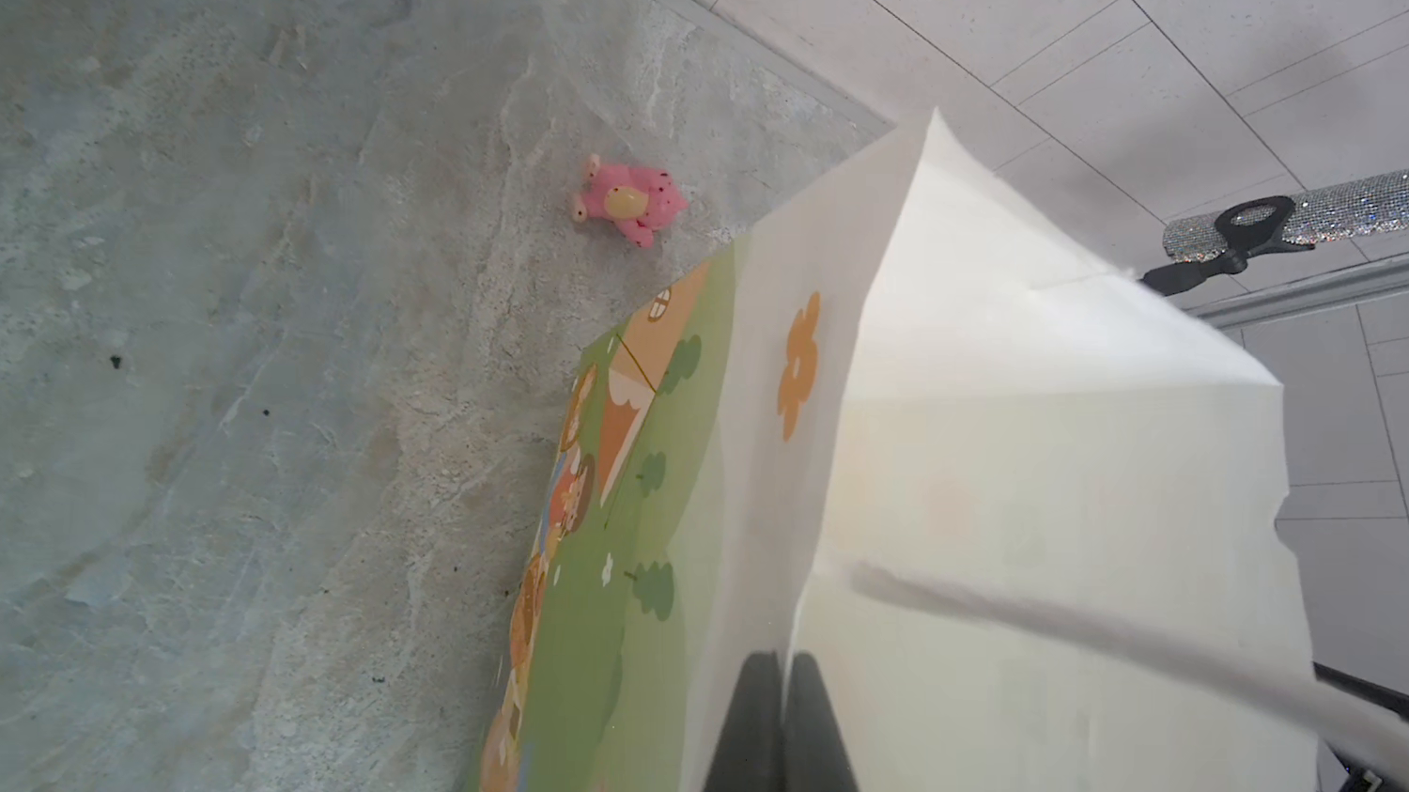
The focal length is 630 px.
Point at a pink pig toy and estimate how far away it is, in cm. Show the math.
Pixel: (627, 194)
Endpoints: (588, 184), (675, 217)
Span in pixels = √((675 - 588)² + (217 - 184)²) = 93 px
True span ≈ 5.2 cm
Depth = focal length · true span / span in pixels = 630 · 5.2 / 93 = 35.2 cm
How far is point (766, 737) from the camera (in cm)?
7.4
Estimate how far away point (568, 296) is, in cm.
35.4
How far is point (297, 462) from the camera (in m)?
0.269
